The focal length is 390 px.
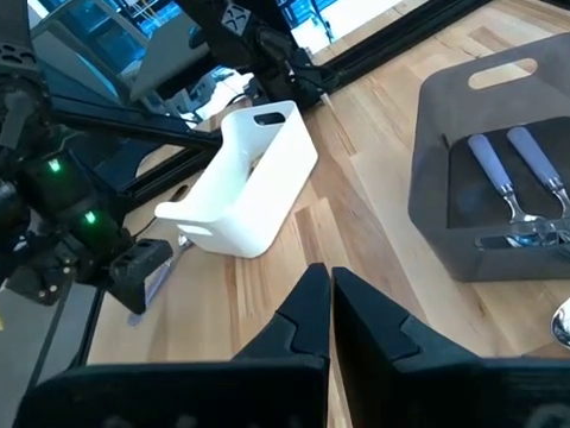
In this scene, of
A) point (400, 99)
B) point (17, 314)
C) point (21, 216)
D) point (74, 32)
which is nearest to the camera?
point (21, 216)

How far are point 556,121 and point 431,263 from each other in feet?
0.608

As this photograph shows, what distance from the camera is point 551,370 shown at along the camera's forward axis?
0.113ft

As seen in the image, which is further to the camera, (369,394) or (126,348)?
(126,348)

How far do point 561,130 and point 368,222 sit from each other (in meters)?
0.199

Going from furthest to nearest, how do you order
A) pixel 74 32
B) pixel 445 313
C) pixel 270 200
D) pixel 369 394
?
pixel 74 32 → pixel 270 200 → pixel 445 313 → pixel 369 394

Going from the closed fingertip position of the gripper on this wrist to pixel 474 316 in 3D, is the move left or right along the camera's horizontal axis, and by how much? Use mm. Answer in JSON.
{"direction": "right", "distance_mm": 130}

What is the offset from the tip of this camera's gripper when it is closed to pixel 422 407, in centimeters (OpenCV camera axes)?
(0.2, 0.6, -6.0)

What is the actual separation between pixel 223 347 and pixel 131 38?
6.763ft

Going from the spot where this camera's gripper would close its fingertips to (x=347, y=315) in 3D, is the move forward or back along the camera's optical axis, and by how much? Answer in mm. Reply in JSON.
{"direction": "back", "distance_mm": 28}

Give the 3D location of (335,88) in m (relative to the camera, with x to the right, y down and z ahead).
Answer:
(0.082, -0.202, 0.617)

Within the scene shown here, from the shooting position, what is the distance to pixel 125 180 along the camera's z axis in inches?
30.28

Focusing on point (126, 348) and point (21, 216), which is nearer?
point (21, 216)

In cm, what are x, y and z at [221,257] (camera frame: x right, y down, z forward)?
(-8.0, 5.5, 49.2)

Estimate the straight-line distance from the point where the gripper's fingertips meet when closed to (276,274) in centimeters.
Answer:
32.0

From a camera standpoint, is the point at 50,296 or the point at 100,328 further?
the point at 100,328

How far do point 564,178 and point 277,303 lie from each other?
28.5 centimetres

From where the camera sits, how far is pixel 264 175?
445 millimetres

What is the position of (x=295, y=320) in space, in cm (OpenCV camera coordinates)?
(0.2, 2.0, 7.1)

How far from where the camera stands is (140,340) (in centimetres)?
46.7

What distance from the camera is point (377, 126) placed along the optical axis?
50.2 cm

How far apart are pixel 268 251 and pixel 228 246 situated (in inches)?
1.90

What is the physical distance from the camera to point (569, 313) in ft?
0.796

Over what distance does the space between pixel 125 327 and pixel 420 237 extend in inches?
15.03

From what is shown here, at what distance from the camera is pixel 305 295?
0.270 feet

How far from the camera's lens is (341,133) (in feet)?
1.753

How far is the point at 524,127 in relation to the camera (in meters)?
0.367
